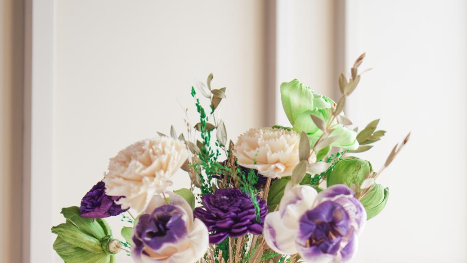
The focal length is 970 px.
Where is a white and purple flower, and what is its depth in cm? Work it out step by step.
Pixel: (316, 224)
Edge pixels: (264, 227), (365, 222)
Apparent span = sqrt((365 - 264)**2 + (227 - 222)**2) = 101 px
Actual span ~ 7.8 cm
Distance from the camera = focal length * actual span / apparent span = 970 * 7.8 / 101 = 74.9 cm
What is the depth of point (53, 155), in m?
1.123
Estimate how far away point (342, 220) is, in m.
0.742
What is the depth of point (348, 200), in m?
0.750
